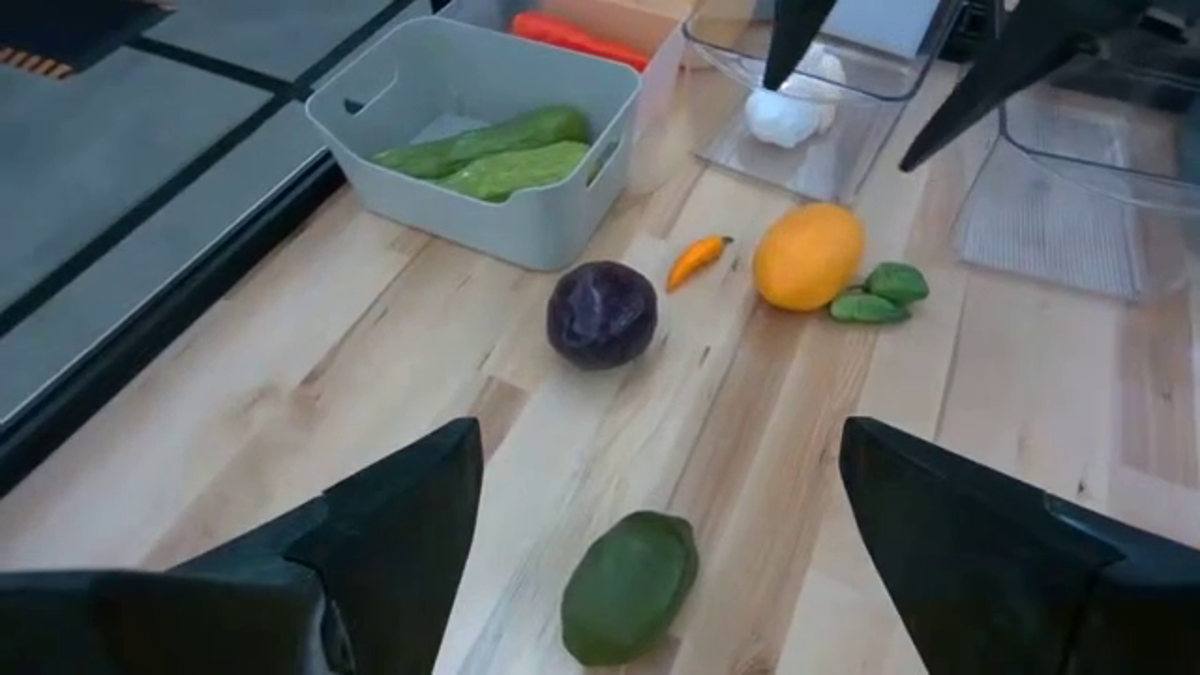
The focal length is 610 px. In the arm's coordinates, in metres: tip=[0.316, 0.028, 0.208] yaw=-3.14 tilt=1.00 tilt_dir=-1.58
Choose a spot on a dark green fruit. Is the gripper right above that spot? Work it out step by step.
Dark green fruit: pixel (630, 582)
Going straight down, the gripper lands at: (622, 648)
Offset right in the picture ≈ 0.004 m
Offset up in the picture ≈ 0.025 m
Picture right, in the arm's axes = (cos(yaw), sin(yaw)) = (cos(-3.14), sin(-3.14)) = (-1.000, -0.002)
Picture up, in the arm's axes = (-sin(yaw), cos(yaw)) = (0.002, -1.000)
Move = offset right × picture right + offset up × picture up = 0.004 × (-1.000, -0.002) + 0.025 × (0.002, -1.000) = (-0.004, -0.025) m
Goal = tip + move = (0.316, 0.028) + (-0.004, -0.025) = (0.312, 0.003) m
Length of the move = √((-0.004)² + (-0.025)²) = 0.025 m
Lined up (within 0.02 m)? 0.025 ≥ 0.02, so no
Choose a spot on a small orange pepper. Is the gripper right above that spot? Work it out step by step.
Small orange pepper: pixel (705, 250)
Going straight down, the gripper lands at: (622, 648)
Offset right in the picture ≈ 0.060 m
Offset up in the picture ≈ 0.246 m
Picture right, in the arm's axes = (cos(yaw), sin(yaw)) = (cos(-3.14), sin(-3.14)) = (-1.000, -0.002)
Picture up, in the arm's axes = (-sin(yaw), cos(yaw)) = (0.002, -1.000)
Move = offset right × picture right + offset up × picture up = 0.060 × (-1.000, -0.002) + 0.246 × (0.002, -1.000) = (-0.060, -0.246) m
Goal = tip + move = (0.316, 0.028) + (-0.060, -0.246) = (0.256, -0.218) m
Length of the move = √((-0.060)² + (-0.246)²) = 0.253 m
Lined up (within 0.02 m)? 0.253 ≥ 0.02, so no
